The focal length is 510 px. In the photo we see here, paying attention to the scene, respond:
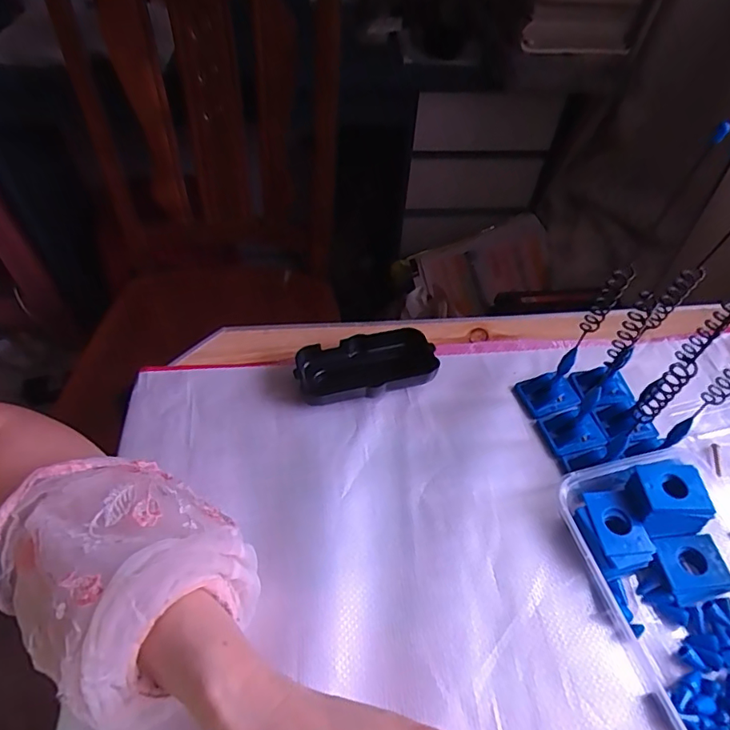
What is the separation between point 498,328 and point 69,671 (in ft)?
1.279

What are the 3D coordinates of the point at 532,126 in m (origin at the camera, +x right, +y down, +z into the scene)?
(0.346, -0.493, 1.049)

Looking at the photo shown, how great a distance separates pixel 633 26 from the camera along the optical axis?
3.014 ft

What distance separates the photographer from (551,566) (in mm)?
332

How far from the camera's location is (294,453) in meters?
0.368

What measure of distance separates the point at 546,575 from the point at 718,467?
0.169 metres

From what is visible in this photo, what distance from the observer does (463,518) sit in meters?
0.346

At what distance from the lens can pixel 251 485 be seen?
352mm

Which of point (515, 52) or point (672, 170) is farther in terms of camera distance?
point (672, 170)

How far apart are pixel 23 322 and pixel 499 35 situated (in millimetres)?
1283

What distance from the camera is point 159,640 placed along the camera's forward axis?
0.237 metres

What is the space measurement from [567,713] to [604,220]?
1088 millimetres

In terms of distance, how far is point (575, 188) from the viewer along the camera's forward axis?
113.9cm

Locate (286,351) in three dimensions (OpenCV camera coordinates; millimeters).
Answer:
(-67, -11, 433)

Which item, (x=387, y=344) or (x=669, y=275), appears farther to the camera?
(x=669, y=275)

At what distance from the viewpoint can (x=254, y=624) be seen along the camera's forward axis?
0.298 meters

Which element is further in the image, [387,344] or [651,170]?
[651,170]

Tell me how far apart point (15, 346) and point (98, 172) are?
57.8cm

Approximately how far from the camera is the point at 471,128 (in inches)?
40.57

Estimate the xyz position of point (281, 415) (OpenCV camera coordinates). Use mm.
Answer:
(-64, 39, 390)

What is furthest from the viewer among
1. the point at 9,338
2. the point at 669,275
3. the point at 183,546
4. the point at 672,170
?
the point at 9,338

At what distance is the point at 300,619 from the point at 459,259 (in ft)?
3.354

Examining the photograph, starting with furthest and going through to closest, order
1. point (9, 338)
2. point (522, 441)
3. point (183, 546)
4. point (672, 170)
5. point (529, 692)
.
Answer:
point (9, 338), point (672, 170), point (522, 441), point (529, 692), point (183, 546)
